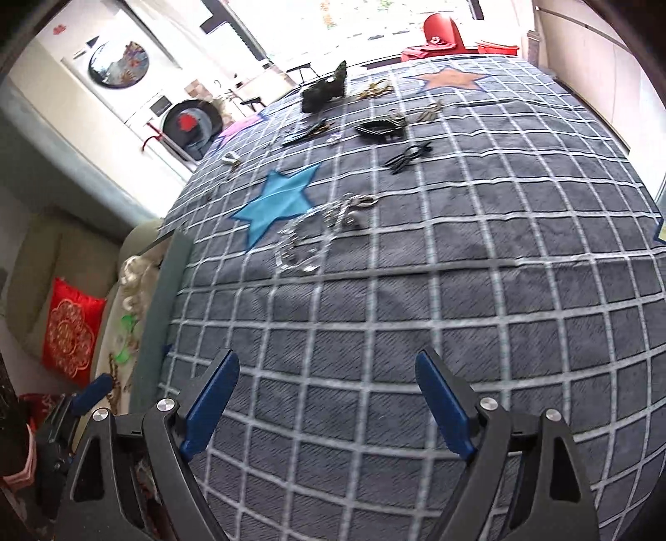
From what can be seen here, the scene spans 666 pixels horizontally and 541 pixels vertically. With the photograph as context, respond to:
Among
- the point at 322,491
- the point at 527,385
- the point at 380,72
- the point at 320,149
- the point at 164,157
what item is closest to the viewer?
the point at 527,385

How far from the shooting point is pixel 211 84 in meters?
1.411

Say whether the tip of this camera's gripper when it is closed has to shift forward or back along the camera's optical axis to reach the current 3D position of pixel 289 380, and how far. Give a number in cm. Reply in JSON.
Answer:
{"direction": "forward", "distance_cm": 4.1}

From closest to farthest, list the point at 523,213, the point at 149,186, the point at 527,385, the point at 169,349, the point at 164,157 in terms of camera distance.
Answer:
the point at 527,385 < the point at 523,213 < the point at 169,349 < the point at 149,186 < the point at 164,157

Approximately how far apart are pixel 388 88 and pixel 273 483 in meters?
0.504

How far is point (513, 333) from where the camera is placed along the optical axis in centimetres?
12.0

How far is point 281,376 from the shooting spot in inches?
6.87

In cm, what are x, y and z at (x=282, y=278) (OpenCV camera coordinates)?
(-3.7, -0.5, 21.6)

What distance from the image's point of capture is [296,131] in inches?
13.83

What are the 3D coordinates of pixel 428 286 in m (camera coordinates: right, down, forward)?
(0.067, 0.001, 0.158)

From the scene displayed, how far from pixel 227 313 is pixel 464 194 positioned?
0.233 m

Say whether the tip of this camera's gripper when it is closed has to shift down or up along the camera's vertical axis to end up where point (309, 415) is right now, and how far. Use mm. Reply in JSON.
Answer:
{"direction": "down", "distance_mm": 49}

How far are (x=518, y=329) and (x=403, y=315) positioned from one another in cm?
7.6

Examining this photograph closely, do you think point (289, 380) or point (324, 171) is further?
point (324, 171)

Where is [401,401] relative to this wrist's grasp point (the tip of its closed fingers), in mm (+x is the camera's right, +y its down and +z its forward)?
(43, 31, 4)

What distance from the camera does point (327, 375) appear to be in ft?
0.527

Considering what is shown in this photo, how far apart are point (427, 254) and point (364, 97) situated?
0.318 meters

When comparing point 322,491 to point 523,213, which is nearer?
point 322,491

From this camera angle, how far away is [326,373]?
16.2 centimetres

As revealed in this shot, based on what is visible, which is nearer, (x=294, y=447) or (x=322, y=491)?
(x=322, y=491)

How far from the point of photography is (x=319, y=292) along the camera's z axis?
0.193 metres

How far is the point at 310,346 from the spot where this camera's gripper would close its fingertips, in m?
0.049

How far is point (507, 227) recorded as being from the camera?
0.483 feet

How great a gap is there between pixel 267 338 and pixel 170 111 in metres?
1.868

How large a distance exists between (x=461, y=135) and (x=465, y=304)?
0.602 ft

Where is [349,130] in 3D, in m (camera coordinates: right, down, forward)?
(0.031, -0.199, 0.286)

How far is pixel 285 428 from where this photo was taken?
0.155 m
